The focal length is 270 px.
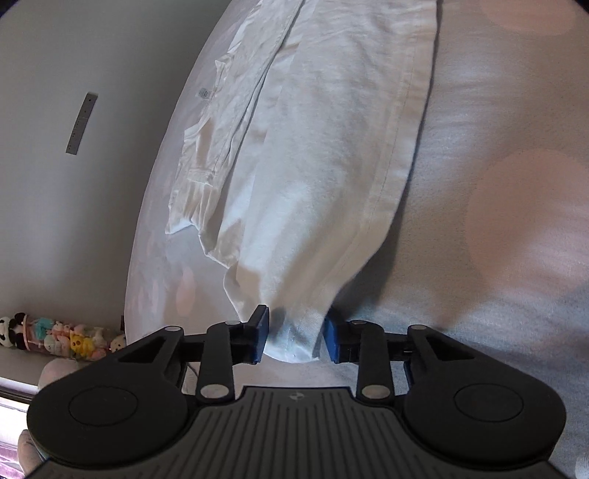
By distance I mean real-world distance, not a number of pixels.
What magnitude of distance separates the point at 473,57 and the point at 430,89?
36 mm

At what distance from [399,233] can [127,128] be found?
1916 mm

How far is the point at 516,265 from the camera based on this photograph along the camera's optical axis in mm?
83

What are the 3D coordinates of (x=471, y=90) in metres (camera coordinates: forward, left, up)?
(0.103, -0.091, 0.081)

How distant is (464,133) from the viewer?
0.107 meters

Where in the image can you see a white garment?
(317, 177)

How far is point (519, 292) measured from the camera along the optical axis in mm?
80

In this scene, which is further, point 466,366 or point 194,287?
point 194,287

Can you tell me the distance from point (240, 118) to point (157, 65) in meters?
1.802

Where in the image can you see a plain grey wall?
[55, 184]

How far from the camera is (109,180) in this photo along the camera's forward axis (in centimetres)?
145.9

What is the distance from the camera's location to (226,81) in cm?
40.3

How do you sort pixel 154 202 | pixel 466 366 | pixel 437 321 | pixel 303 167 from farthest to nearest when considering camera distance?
pixel 154 202
pixel 303 167
pixel 437 321
pixel 466 366

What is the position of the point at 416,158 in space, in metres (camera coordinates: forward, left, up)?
(0.127, -0.062, 0.045)

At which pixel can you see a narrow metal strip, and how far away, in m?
(82, 123), 1.242 m

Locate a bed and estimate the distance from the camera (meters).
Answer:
[497,155], 0.093 meters

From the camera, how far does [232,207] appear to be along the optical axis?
0.266 metres

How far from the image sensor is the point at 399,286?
0.124 m

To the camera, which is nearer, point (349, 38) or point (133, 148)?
point (349, 38)

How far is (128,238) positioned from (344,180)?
6.186 feet

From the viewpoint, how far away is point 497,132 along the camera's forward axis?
0.093m
